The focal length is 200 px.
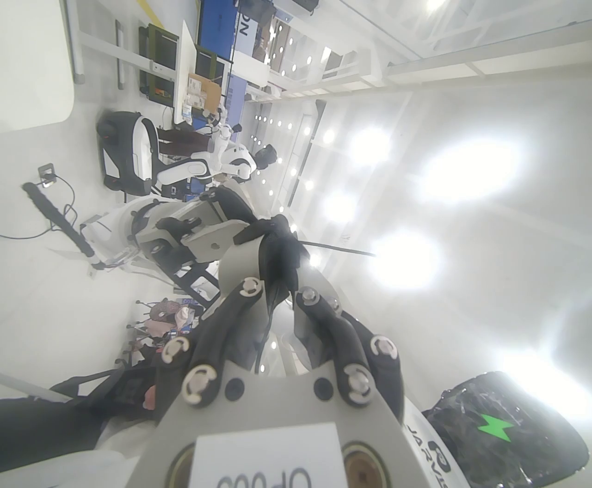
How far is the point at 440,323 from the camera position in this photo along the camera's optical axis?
3.15 m

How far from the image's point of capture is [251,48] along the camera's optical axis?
500.3 centimetres

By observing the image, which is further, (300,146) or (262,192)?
(262,192)

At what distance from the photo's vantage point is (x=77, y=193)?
4.893 ft

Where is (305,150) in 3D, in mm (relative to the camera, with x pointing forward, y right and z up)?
(6541, 645, 2911)

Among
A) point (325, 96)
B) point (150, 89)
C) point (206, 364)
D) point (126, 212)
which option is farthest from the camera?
point (325, 96)

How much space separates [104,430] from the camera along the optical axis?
75.9 cm

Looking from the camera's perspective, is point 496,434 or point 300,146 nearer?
point 496,434

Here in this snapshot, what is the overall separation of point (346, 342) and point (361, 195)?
4964 millimetres

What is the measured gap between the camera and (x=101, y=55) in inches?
61.64

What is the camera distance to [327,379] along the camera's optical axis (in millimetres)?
66

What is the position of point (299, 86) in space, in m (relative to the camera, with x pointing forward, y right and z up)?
(6.165, 0.427, 4.660)

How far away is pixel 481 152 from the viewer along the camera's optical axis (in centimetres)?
304.5

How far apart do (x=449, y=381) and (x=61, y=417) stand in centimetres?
413.7

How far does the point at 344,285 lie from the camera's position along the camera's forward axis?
4824mm

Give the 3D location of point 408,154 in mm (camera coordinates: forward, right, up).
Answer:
(3943, 2361, 1690)

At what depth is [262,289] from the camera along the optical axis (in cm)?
9.5

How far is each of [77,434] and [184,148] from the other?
2464mm

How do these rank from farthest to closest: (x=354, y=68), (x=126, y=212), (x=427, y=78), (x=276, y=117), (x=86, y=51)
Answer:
(x=276, y=117) > (x=354, y=68) > (x=427, y=78) > (x=86, y=51) > (x=126, y=212)

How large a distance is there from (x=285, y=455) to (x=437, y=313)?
160.69 inches

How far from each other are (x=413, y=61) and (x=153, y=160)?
509.6 centimetres

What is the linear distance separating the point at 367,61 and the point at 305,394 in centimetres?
621.7
